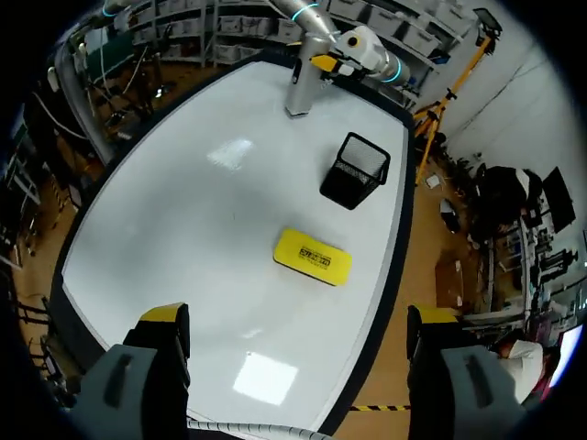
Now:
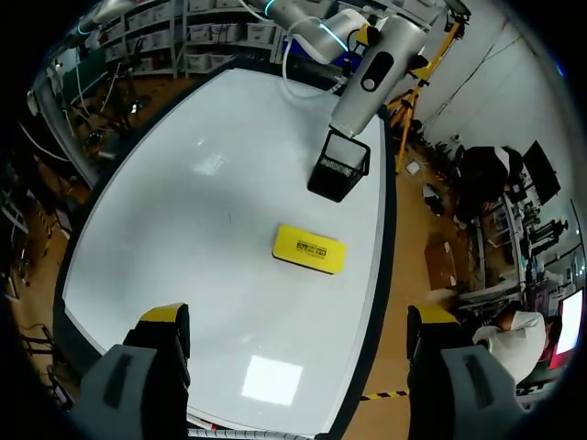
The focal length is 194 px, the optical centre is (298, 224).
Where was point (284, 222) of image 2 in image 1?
[290, 225]
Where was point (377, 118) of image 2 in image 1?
[401, 126]
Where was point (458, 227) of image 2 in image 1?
[471, 247]
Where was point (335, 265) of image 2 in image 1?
[338, 277]
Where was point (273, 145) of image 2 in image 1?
[290, 143]
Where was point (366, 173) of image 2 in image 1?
[383, 182]
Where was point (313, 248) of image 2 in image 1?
[316, 257]
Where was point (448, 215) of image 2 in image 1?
[463, 234]
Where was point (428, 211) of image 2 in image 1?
[443, 227]
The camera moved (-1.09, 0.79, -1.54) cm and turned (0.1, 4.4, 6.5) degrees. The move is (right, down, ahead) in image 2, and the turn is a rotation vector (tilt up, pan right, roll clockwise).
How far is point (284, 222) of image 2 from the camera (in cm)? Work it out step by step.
Match in image 1: (290, 225)
Lens distortion: small
Without the rotation = (290, 225) rotated by (-0.1, -4.4, -6.5) degrees = (275, 227)
Shift in x = 275 - 284 = -9 px, too small to triangulate
Depth by eye ≈ 32.2 cm
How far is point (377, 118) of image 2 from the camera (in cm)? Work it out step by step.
Match in image 1: (401, 126)
Lens distortion: too large to triangulate
Depth by eye ≈ 54.6 cm
